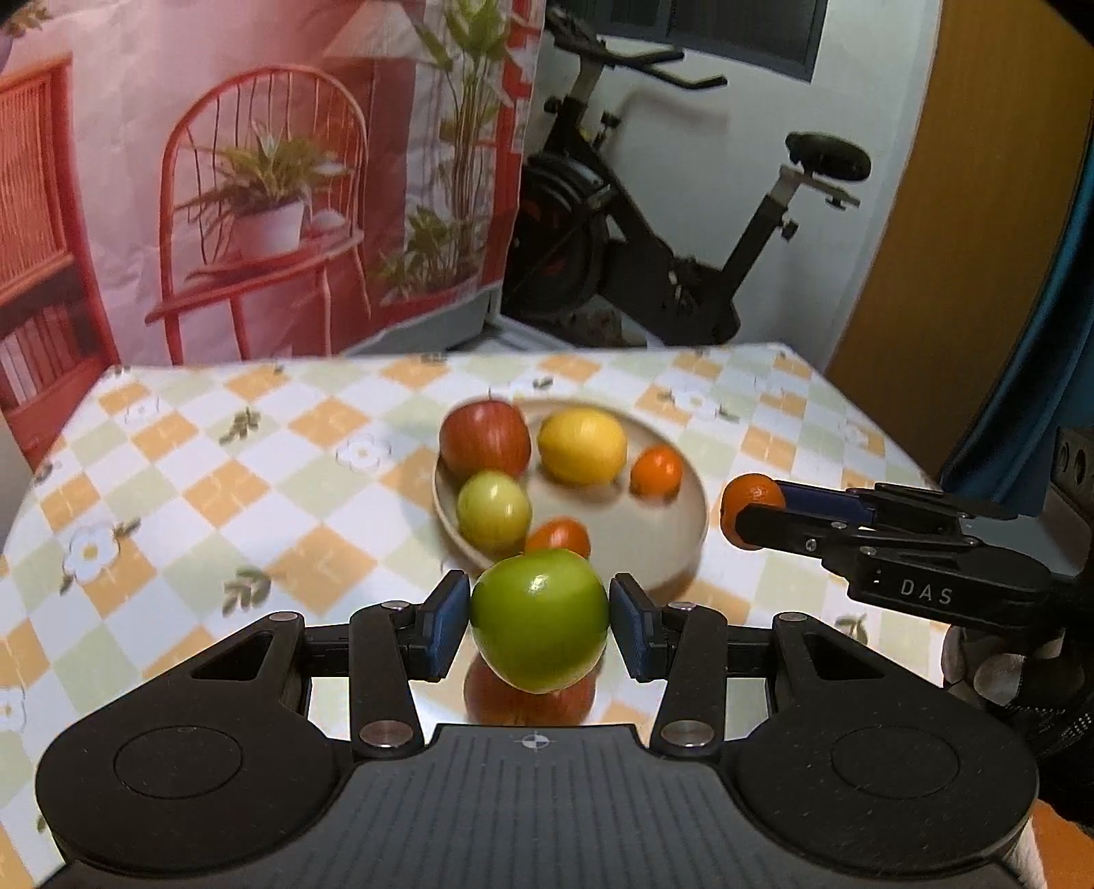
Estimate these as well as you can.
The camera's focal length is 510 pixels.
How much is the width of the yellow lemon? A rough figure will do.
64 millimeters
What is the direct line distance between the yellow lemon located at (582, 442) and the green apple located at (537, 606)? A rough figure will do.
225 millimeters
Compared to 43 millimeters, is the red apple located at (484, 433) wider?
yes
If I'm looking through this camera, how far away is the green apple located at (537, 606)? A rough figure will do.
140 millimeters
